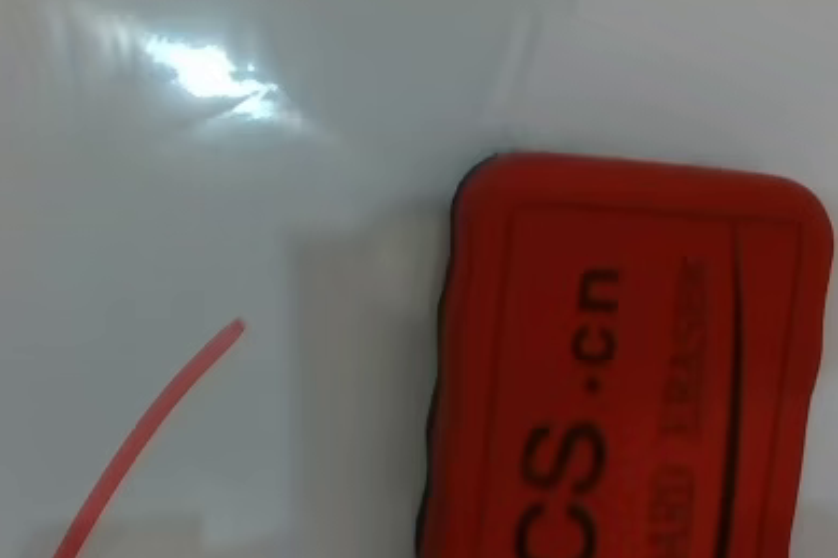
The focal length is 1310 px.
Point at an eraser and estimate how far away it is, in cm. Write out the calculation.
Pixel: (634, 307)
Edge pixels: (426, 491), (788, 530)
Apparent span = √((788 - 426)² + (530 - 491)²) = 364 px
Real span ≈ 5.7 cm
Distance from the camera = focal length × real span / apparent span = 1310 × 5.7 / 364 = 20.5 cm
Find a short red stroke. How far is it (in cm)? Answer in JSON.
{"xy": [222, 341], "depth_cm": 21.2}
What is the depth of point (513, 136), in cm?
21.0
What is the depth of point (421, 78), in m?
0.208
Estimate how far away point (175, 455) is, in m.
0.214
